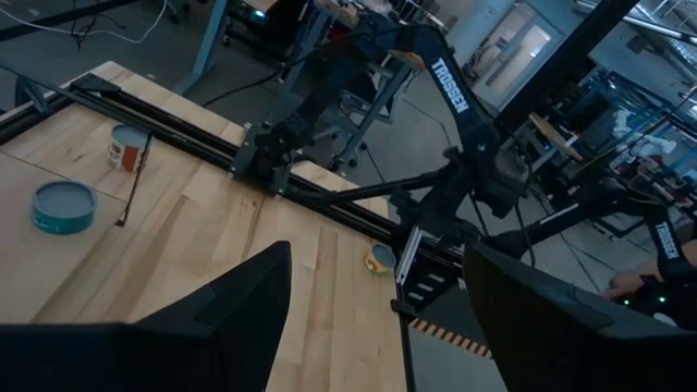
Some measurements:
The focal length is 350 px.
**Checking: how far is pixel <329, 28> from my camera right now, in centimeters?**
about 216.8 cm

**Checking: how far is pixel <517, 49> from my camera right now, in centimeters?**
about 502.6 cm

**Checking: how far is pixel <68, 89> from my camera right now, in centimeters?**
about 64.6 cm

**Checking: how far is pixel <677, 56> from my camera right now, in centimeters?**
about 460.7 cm

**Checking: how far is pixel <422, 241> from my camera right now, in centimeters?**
about 92.9 cm

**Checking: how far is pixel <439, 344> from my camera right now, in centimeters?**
about 205.1 cm

